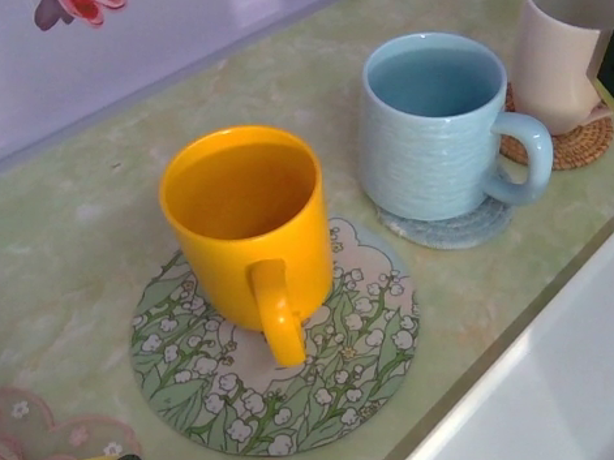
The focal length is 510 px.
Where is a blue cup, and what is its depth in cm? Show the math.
Location: (434, 121)
Endpoints: (360, 127), (544, 127)
Size in pixels = 544 - 360 = 184 px
Actual size ≈ 11.4 cm
Depth = focal length · actual size / size in pixels = 510 · 11.4 / 184 = 31.6 cm
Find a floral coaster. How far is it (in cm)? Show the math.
Location: (209, 375)
Endpoints: (136, 374), (417, 313)
Size in pixels = √((417 - 136)² + (374 - 313)²) = 288 px
Actual size ≈ 17.6 cm
Depth = focal length · actual size / size in pixels = 510 · 17.6 / 288 = 31.2 cm
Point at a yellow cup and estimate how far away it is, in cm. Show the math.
Location: (241, 193)
Endpoints: (214, 133), (306, 317)
Size in pixels = √((306 - 214)² + (317 - 133)²) = 206 px
Actual size ≈ 11.5 cm
Depth = focal length · actual size / size in pixels = 510 · 11.5 / 206 = 28.5 cm
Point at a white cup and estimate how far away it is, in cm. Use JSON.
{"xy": [545, 80], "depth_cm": 36.5}
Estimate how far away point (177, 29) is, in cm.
47.0
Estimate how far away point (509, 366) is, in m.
0.305
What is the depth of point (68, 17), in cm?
40.2
